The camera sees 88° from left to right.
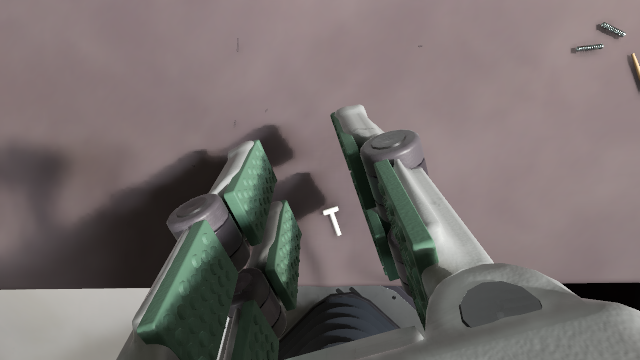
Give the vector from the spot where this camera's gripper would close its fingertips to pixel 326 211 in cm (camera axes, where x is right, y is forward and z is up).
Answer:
(0.5, 5.7, -1.1)

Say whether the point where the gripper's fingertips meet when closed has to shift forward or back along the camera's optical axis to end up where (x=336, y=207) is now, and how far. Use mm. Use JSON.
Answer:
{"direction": "forward", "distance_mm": 56}

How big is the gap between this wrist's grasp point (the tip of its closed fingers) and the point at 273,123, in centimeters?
7.2

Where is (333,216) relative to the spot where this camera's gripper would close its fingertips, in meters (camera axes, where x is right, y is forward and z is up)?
(0.009, 0.058, -0.013)

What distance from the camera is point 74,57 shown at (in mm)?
187

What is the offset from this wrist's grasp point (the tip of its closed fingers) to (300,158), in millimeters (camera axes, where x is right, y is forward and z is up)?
(-9, 57, 19)

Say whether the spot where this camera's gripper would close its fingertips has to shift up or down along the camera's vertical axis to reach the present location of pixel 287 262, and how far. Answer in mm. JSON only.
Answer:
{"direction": "down", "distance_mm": 23}

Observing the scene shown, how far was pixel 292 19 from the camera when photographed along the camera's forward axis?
0.580ft

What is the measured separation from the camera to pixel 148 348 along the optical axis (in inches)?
2.25

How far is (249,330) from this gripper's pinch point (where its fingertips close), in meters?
0.055

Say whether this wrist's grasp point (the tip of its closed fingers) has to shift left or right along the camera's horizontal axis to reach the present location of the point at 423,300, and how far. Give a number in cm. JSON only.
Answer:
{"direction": "right", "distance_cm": 2.0}

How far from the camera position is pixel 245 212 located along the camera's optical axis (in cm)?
9.9

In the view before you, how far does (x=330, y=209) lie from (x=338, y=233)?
15mm

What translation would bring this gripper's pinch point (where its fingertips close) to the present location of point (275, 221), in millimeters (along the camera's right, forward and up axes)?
(-16, 4, -10)

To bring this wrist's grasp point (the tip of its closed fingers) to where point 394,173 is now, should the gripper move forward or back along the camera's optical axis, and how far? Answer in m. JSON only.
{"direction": "back", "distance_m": 0.056}

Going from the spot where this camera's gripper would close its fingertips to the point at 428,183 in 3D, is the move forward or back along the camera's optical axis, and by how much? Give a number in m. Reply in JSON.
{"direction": "back", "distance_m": 0.056}

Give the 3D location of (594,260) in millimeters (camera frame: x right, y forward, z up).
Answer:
(151, 183, -44)

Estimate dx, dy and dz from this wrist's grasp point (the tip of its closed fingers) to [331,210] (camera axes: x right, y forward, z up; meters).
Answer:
(0.008, 0.056, -0.010)
